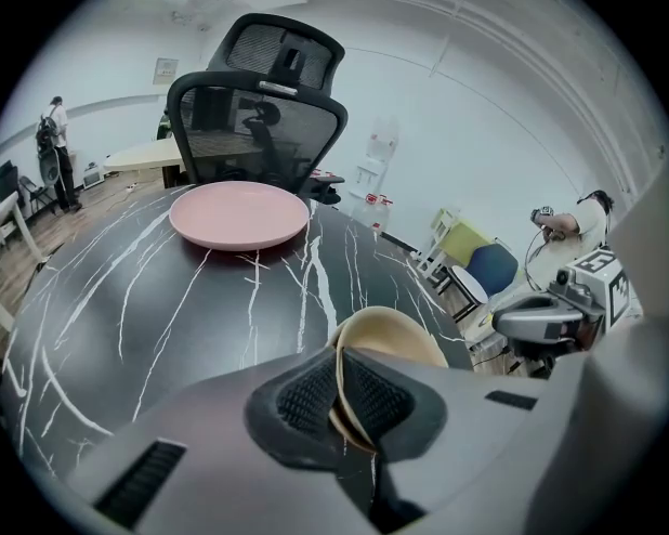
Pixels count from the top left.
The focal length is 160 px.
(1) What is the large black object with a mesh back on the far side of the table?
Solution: It is an office chair.
(2) Between the pink plate near [239, 214] and the spot near [396, 331], what's the distance? Use metres. Number only.
Solution: 0.318
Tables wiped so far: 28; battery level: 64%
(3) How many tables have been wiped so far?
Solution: So far, 28 tables have been wiped.
(4) I want to know how far the pink plate near [239, 214] is from the camera. Use metres. Number only.
Solution: 0.278
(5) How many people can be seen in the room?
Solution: Two people
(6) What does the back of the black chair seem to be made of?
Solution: Mesh fabric in a plastic frame
